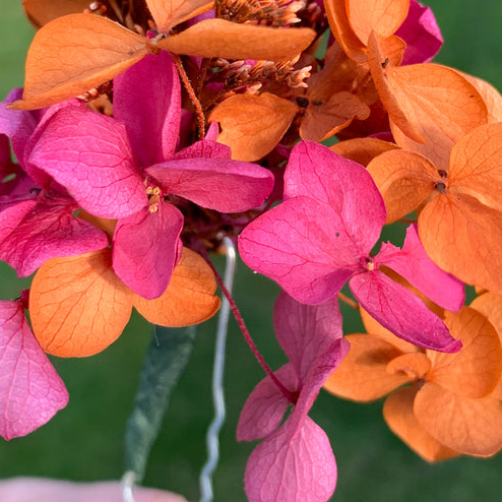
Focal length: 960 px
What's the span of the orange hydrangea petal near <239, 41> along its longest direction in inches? 0.7 inches
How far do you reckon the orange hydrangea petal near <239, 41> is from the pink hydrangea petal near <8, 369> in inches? 2.0 inches
